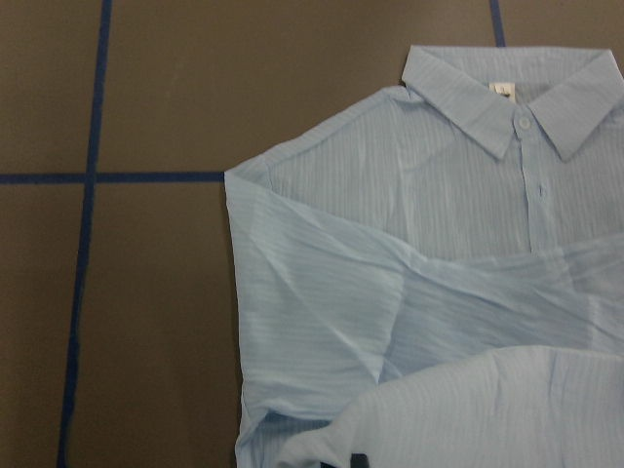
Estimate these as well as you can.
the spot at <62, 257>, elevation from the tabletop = 0.0 cm
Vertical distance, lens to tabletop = 39.4 cm
